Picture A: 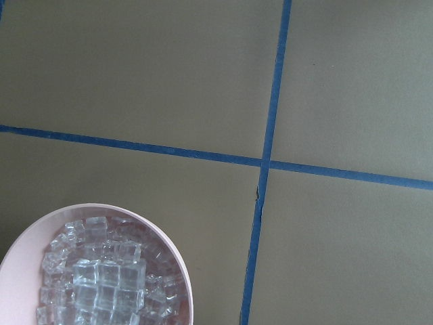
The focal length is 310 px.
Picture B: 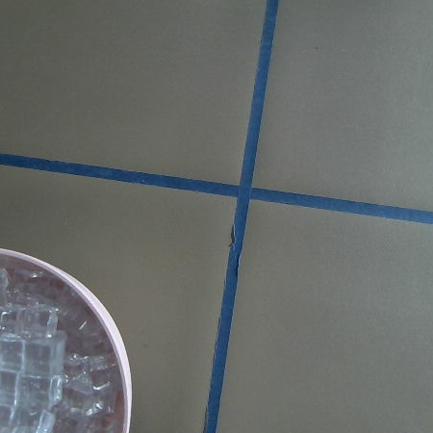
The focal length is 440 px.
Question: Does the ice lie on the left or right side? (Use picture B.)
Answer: Left.

